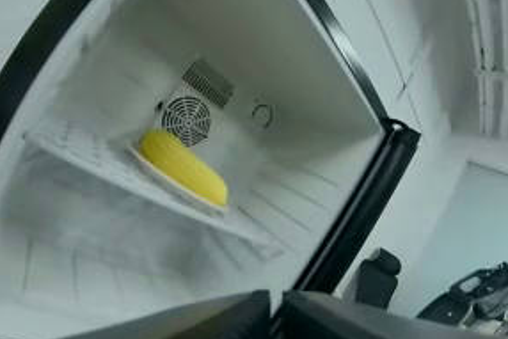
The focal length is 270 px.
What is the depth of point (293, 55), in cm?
32.6
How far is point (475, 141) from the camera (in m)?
2.552
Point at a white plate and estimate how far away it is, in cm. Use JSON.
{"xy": [171, 185], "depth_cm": 27.5}
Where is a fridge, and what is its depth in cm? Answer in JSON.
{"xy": [192, 27], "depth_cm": 36.4}
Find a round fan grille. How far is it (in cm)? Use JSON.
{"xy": [187, 116], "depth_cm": 39.7}
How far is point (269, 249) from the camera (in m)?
0.414
